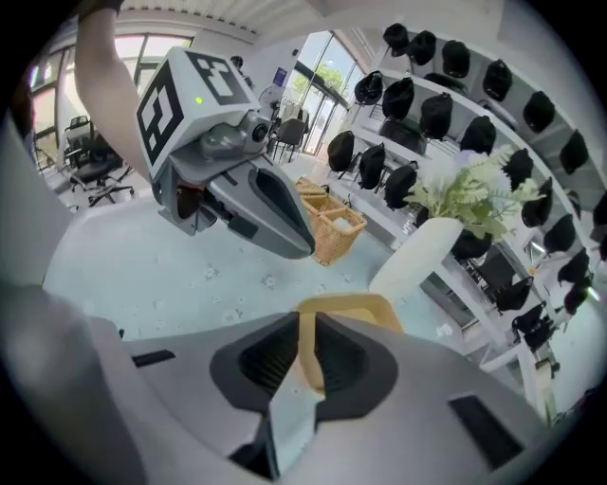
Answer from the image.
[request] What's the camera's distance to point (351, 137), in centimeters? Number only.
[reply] 66.9
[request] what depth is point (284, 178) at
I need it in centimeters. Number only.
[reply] 14.6
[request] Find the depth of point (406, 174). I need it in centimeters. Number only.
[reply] 53.0
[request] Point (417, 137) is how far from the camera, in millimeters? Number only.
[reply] 589
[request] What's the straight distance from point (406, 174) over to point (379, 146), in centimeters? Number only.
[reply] 20.0
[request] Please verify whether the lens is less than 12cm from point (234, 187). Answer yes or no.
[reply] yes
